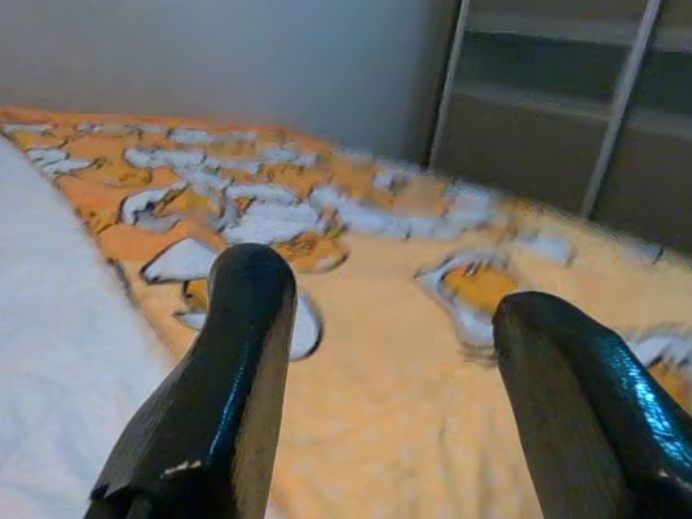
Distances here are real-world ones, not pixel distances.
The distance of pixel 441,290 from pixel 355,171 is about 0.535 m.
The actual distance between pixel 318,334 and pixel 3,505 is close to 0.263 m.
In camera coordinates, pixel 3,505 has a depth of 0.306 m.
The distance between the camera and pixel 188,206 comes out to 0.768 m.
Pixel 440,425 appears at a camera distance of 0.401 m.
